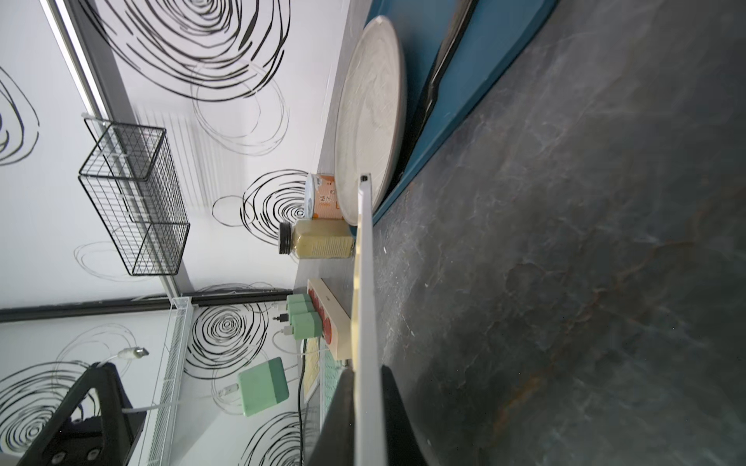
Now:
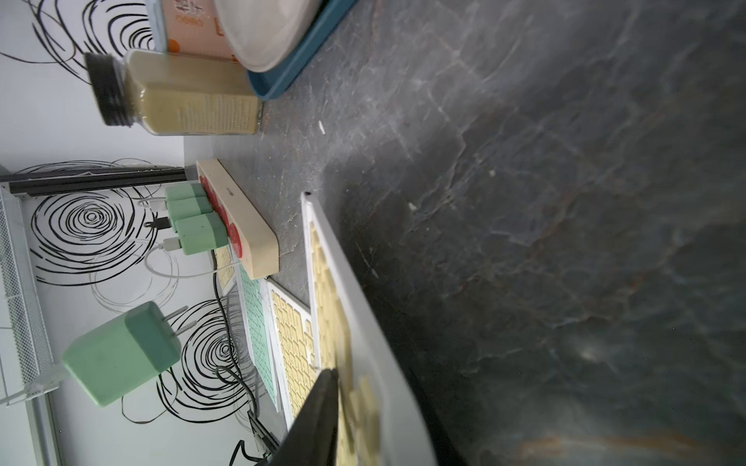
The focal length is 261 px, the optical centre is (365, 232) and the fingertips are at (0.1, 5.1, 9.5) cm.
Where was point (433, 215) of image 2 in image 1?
[434, 287]
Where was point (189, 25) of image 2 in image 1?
[324, 206]
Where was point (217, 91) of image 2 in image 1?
[332, 235]
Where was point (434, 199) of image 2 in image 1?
[434, 279]
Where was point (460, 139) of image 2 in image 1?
[439, 248]
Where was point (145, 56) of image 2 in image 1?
[302, 221]
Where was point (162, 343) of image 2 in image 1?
[282, 380]
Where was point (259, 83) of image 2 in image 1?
[354, 230]
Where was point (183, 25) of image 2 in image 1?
[321, 206]
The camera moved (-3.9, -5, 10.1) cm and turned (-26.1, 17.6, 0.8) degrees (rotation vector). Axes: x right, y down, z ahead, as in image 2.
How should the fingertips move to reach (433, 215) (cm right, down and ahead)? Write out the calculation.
In image 1: (434, 287)
Lens distortion: small
With the camera's turn undone = (434, 287) rotated by (26.1, -17.6, -0.8) degrees = (351, 165)
Shift in x = 351 − 433 = -82 px
Pixels from centre = 351 − 365 = -14 px
Depth = (focal length × move right − pixels from centre × move ahead) / shift = (261 × (-3.9) − (-14) × 10.1) / (-82) = (-1017.9 − (-141.4)) / (-82) = -876.5 / (-82) = 10.7 cm
Right of the camera = (x − centre x) × depth / focal length = (433 − 365) × 10.7 / 261 = 2.8 cm
Down from the camera = (y − centre y) × depth / focal length = (215 − 232) × 10.7 / 261 = -0.7 cm
From the fingertips = (right, down, depth) − fingertips = (2.8, -0.7, 10.7) − (0.1, 5.1, 9.5) = (2.7, -5.8, 1.2) cm
Between the fingers? no
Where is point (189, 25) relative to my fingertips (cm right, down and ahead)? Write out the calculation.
In image 1: (324, 206)
Lens distortion: small, but non-square pixels can throw off triangulation
Depth ≈ 19.0 cm
Right of the camera ≈ -12.8 cm
Down from the camera ≈ -14.1 cm
From the fingertips = (right, down, depth) − fingertips = (-12.8, -14.1, 19.0) − (0.1, 5.1, 9.5) = (-12.9, -19.2, 9.5) cm
Between the fingers? no
